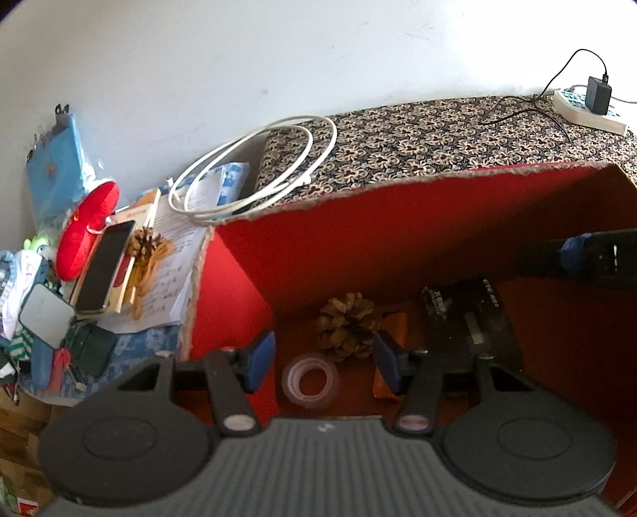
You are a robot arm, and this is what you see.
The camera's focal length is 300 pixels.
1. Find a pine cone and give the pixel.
(346, 324)
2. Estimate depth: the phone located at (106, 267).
349 millimetres
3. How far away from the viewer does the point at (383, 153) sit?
388 millimetres
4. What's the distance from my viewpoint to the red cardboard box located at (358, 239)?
181 millimetres
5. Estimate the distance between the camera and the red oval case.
379 millimetres
